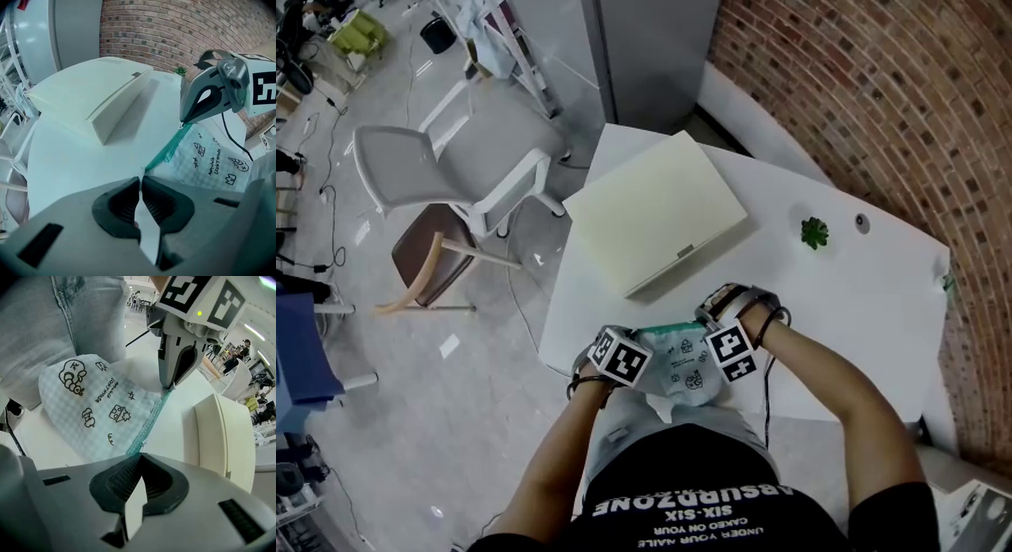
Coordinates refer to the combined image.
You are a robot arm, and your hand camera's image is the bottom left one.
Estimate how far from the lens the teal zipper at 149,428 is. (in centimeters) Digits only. 12.9
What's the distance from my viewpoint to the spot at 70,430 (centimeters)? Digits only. 8.7
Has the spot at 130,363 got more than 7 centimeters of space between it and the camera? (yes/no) yes
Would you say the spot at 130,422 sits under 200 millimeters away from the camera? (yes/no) yes
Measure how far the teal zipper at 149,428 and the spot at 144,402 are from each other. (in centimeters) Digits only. 4.3
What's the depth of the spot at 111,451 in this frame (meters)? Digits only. 0.098
